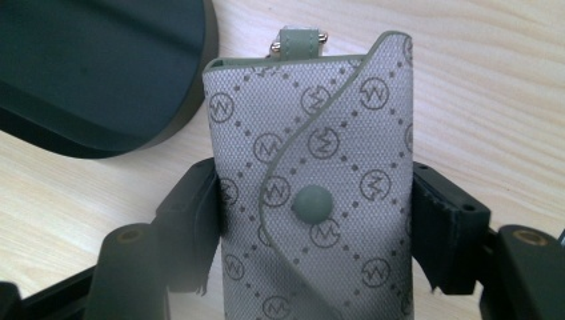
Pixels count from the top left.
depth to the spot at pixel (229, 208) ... 8.4cm.
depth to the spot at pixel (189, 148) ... 20.1cm.
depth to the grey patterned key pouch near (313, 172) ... 7.8cm.
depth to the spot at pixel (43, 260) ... 21.9cm.
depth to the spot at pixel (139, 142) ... 20.0cm.
